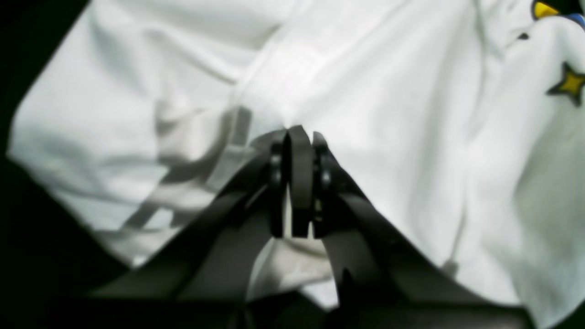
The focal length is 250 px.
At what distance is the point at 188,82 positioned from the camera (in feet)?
0.479

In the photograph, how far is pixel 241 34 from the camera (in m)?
0.148

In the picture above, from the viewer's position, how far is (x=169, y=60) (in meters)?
0.144

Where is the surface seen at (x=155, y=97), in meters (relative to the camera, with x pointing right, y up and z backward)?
(-0.083, 0.041, -0.144)

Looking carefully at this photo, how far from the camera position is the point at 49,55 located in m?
0.163

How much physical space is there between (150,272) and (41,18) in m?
0.224

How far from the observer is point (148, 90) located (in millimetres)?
144

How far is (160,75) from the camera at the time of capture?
14.4 centimetres

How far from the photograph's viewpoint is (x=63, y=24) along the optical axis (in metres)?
0.166

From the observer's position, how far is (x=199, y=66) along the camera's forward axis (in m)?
0.145

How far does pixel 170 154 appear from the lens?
0.139 m

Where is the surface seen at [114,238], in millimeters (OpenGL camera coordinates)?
(-100, -39, -135)

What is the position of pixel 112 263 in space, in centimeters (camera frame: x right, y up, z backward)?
(-10.6, -5.5, -14.0)
